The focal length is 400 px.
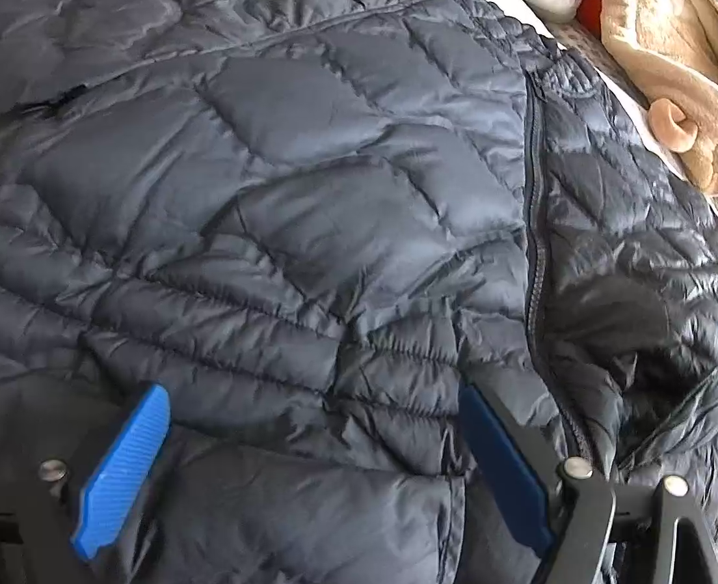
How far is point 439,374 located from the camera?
12.9cm

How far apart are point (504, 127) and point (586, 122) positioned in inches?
4.74

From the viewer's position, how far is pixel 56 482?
0.06 metres

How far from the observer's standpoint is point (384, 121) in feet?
0.55

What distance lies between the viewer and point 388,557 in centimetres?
9.3

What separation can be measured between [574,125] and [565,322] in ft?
0.58

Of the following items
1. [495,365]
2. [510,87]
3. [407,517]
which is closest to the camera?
[407,517]

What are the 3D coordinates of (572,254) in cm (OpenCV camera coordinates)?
(11.1, -1.9, 18.6)

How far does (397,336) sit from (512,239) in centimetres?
8.4

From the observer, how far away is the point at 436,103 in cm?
19.0

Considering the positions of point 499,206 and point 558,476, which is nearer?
point 558,476

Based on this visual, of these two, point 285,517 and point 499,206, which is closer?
point 285,517

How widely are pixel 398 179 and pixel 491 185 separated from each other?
0.184 ft

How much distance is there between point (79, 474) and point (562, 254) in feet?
0.69

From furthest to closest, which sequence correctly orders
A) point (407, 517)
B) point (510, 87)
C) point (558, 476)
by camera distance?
1. point (510, 87)
2. point (407, 517)
3. point (558, 476)

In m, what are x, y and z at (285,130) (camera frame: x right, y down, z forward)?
(-0.027, -0.062, 0.143)

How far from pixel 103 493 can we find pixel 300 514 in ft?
0.17

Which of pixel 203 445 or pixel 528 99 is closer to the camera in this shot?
pixel 203 445

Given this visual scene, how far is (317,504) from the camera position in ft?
0.31

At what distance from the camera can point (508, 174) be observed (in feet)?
0.64

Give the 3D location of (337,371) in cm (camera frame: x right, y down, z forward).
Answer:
(-0.6, 2.3, 11.7)

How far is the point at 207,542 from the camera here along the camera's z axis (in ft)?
0.27

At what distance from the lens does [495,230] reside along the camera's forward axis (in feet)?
0.57
